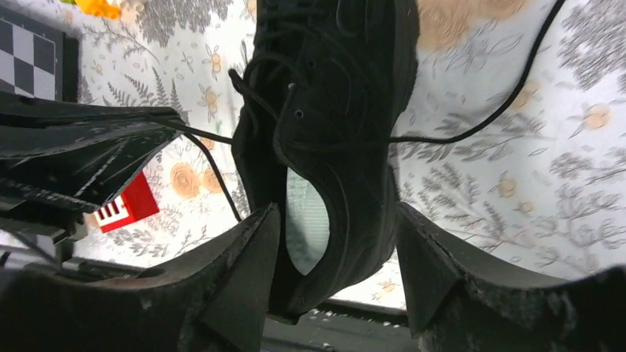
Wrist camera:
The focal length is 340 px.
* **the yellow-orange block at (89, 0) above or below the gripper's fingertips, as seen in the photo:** Above
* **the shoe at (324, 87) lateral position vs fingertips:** Left by 0.7 cm
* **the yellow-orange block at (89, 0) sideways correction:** Left by 22.9 cm
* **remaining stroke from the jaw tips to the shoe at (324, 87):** 7.5 cm
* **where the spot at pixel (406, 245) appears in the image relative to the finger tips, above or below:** Below
